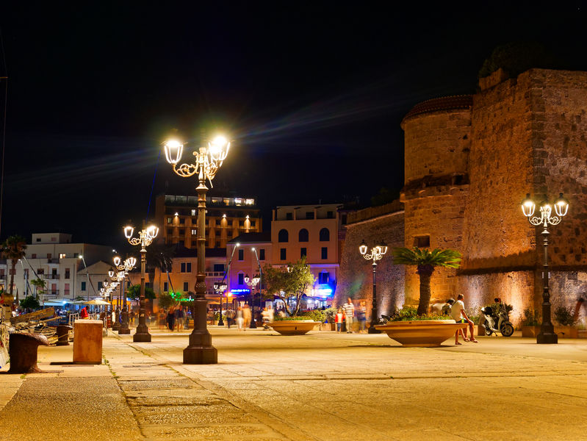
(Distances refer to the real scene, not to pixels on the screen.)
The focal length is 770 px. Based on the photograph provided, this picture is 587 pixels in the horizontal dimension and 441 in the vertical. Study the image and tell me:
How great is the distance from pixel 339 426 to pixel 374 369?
6537 mm

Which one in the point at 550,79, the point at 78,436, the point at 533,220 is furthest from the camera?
the point at 550,79

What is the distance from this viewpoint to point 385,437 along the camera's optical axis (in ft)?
21.4

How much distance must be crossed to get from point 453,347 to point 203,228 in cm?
917

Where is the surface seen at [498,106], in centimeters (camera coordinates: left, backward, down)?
(-946, -3553, -524)

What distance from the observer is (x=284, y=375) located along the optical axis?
12406 millimetres

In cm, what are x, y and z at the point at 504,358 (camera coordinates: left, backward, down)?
(-452, -1650, 295)

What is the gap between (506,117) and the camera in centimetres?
3475

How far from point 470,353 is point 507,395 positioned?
9123 millimetres

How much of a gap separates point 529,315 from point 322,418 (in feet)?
83.2

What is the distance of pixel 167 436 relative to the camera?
6574 millimetres

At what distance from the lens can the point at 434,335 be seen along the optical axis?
21.9 meters

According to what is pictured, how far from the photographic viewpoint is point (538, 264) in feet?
102

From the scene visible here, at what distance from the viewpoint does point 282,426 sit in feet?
23.2

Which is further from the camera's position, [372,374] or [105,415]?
[372,374]

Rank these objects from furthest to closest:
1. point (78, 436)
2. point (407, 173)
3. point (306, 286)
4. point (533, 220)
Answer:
point (306, 286)
point (407, 173)
point (533, 220)
point (78, 436)

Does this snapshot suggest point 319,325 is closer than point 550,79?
No

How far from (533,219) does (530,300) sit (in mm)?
5804

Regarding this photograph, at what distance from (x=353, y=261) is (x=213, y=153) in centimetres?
4434

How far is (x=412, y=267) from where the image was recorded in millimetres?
40719

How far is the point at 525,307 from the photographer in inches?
1249

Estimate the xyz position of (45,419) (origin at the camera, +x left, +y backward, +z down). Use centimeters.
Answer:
(241, -748, 193)

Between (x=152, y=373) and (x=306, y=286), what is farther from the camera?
(x=306, y=286)
